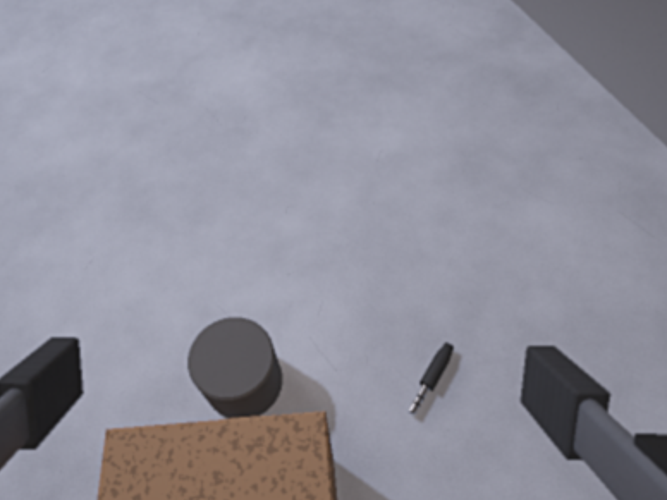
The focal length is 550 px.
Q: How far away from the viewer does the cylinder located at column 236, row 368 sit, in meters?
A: Looks like 0.22 m.
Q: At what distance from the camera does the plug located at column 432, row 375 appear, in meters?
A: Looks like 0.24 m.
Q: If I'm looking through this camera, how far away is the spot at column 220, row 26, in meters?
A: I'd estimate 0.38 m.
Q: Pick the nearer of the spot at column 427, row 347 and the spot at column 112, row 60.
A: The closer one is the spot at column 427, row 347.
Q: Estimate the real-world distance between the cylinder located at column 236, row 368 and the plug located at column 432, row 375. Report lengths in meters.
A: Best guess: 0.08 m.
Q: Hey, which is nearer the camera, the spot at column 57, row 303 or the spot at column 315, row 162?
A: The spot at column 57, row 303 is nearer.
